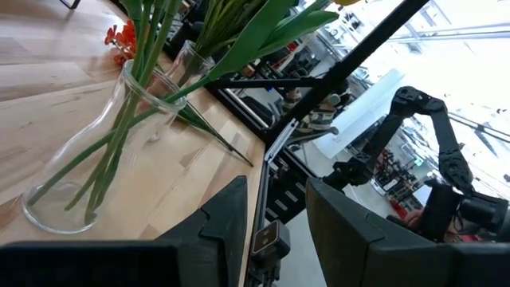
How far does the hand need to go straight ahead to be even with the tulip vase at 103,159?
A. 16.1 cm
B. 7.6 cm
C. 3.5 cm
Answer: B.
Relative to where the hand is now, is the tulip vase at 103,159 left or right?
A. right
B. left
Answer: B.
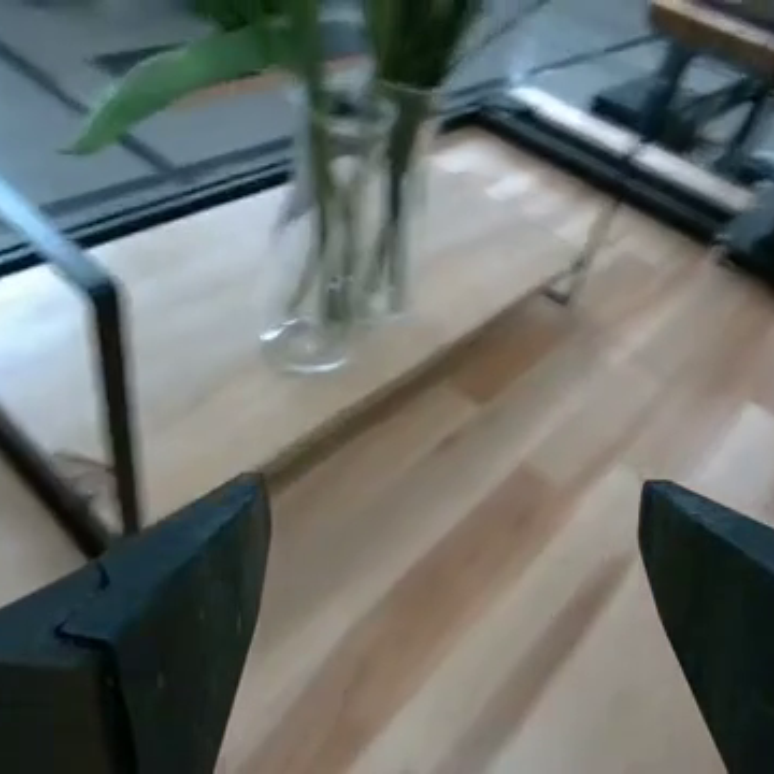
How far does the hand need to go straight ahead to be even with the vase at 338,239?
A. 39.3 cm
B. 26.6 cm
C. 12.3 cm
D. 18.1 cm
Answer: B.
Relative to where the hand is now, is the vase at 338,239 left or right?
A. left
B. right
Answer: A.
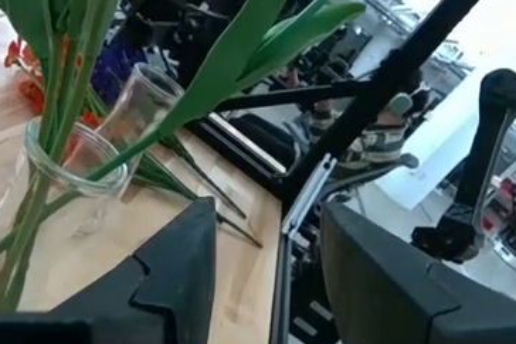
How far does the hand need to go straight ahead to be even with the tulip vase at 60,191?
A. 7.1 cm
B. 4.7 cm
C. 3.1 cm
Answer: A.
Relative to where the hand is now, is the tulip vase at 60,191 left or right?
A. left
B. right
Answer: A.
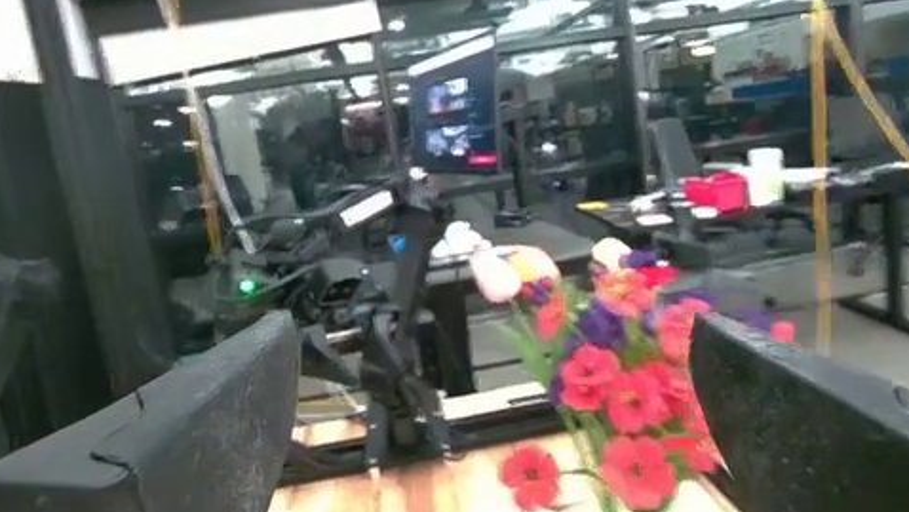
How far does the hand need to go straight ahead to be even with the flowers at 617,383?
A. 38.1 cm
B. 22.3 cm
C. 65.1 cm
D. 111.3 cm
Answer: B.
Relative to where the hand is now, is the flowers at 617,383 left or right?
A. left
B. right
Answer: B.
